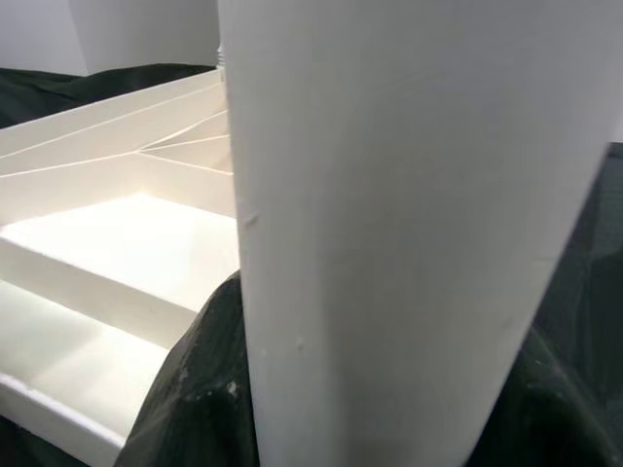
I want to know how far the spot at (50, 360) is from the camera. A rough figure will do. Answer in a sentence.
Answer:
Measured from the camera, the spot at (50, 360) is 7 inches away.
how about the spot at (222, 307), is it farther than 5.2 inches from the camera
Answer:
no
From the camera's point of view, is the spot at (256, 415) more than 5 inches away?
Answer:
no
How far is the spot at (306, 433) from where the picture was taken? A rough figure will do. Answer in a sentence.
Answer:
The spot at (306, 433) is at a depth of 2 inches.
